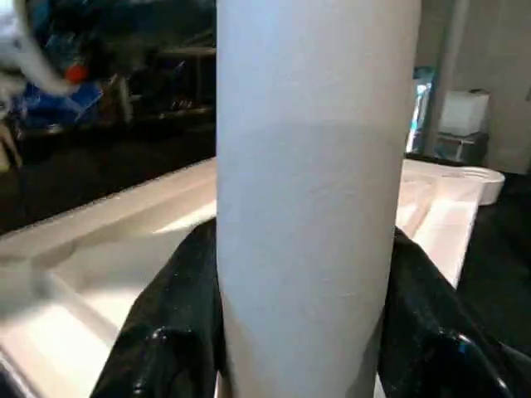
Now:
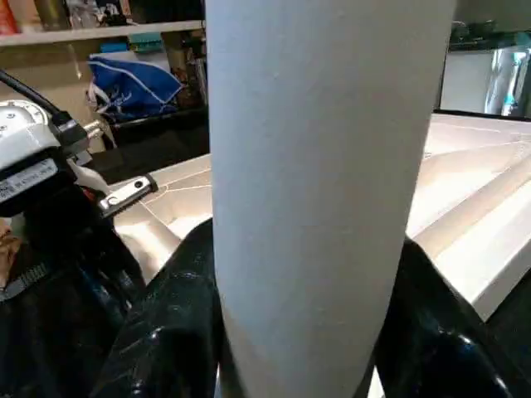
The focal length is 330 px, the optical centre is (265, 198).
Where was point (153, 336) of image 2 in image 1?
on the gripper
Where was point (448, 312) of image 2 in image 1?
on the gripper
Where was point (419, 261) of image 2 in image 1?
on the gripper
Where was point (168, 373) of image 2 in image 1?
on the gripper
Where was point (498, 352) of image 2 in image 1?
on the gripper
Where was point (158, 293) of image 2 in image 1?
on the gripper
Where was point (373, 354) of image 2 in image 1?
on the gripper
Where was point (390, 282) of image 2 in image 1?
on the gripper
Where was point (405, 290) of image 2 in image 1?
on the gripper
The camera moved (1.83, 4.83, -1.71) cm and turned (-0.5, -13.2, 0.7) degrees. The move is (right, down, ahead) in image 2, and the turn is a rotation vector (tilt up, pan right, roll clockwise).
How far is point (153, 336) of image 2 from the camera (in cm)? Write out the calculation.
Same point in image 1: it moves with the camera, so can't triangulate
Depth by eye ≈ 5.4 cm
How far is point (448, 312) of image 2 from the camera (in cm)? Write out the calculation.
Same point in image 1: it moves with the camera, so can't triangulate
Depth by eye ≈ 5.9 cm
